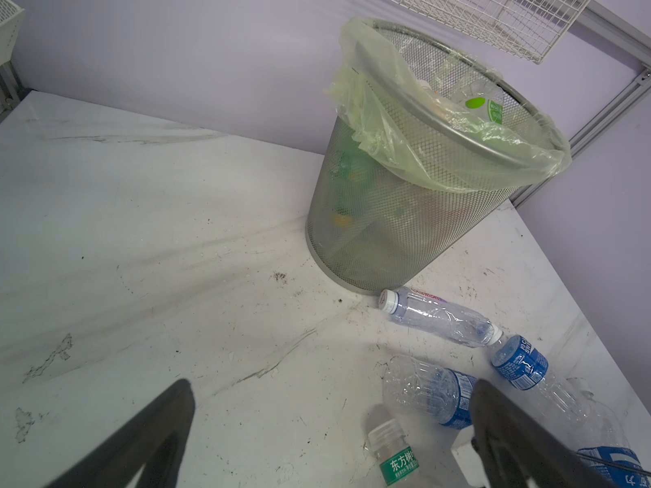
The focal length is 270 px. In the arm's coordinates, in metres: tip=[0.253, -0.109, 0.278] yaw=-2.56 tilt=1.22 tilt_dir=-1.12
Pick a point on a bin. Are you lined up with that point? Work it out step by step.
Bin: at (395, 236)
Going straight down, the gripper lands at: (243, 468)
Error right in the image: about 0.122 m
Error up in the image: about 0.201 m
Image right, in the arm's axes = (cos(yaw), sin(yaw)) = (cos(-2.56), sin(-2.56)) = (-0.836, -0.549)
Image up, in the arm's axes = (-sin(yaw), cos(yaw)) = (0.549, -0.836)
Move = error right * image right + error up * image up = 0.122 * (-0.836, -0.549) + 0.201 * (0.549, -0.836) = (0.008, -0.235) m
Target = tip + move = (0.253, -0.109) + (0.008, -0.235) = (0.261, -0.344) m
Length of the move = sqrt(0.008^2 + (-0.235)^2) = 0.235 m
Lined up (within 0.02 m)? 0.235 >= 0.02, so no
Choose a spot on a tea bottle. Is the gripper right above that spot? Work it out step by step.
Tea bottle: at (393, 458)
Going straight down, the gripper lands at: (243, 468)
Error right in the image: about 0.151 m
Error up in the image: about 0.007 m
Image right, in the arm's axes = (cos(yaw), sin(yaw)) = (cos(-2.56), sin(-2.56)) = (-0.836, -0.549)
Image up, in the arm's axes = (-sin(yaw), cos(yaw)) = (0.549, -0.836)
Move = error right * image right + error up * image up = 0.151 * (-0.836, -0.549) + 0.007 * (0.549, -0.836) = (-0.122, -0.089) m
Target = tip + move = (0.253, -0.109) + (-0.122, -0.089) = (0.131, -0.198) m
Length of the move = sqrt((-0.122)^2 + (-0.089)^2) = 0.151 m
Lined up (within 0.02 m)? 0.151 >= 0.02, so no
